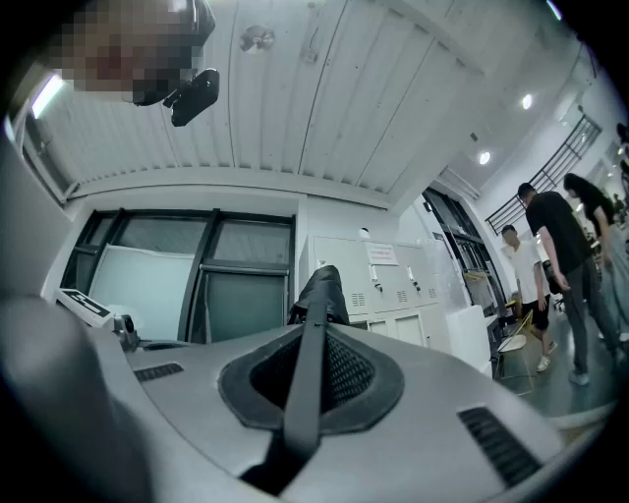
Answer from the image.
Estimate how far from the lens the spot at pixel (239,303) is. 125.5 centimeters
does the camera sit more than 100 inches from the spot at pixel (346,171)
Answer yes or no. no
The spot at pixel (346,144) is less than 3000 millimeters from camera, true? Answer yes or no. yes
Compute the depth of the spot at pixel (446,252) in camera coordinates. 118.3 centimeters
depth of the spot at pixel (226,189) 138.7 centimeters
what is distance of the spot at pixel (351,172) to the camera 161.8 centimeters
